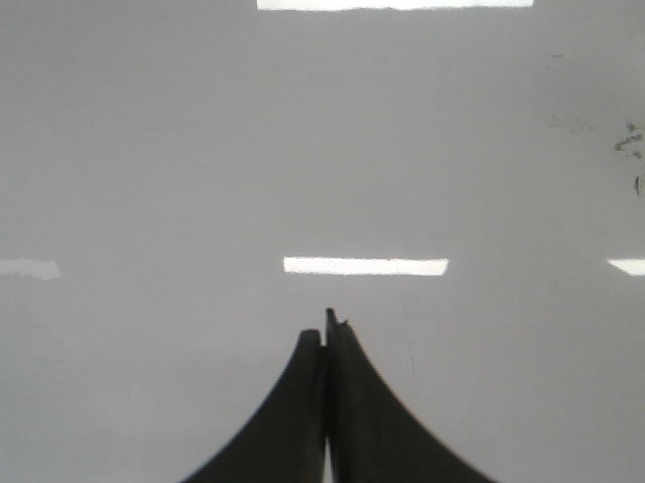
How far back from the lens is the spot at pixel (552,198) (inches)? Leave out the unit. 14.9
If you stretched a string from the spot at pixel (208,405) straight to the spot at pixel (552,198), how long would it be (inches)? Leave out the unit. 11.7
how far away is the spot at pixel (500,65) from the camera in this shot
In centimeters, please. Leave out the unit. 39.5
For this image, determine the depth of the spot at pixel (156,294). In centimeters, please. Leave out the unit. 37.2
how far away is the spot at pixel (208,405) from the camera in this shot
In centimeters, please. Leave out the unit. 36.0
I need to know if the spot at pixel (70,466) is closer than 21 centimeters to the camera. no
